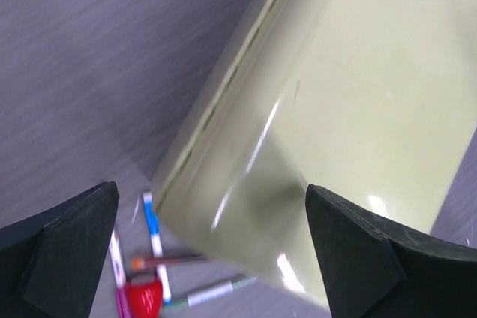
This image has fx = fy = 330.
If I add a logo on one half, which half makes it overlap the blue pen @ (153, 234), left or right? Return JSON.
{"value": "left"}

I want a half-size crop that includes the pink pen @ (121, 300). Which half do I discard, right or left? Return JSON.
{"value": "right"}

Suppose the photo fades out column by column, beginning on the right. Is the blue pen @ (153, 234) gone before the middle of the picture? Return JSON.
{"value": "no"}

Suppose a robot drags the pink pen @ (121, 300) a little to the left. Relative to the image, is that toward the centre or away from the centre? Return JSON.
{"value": "away from the centre"}

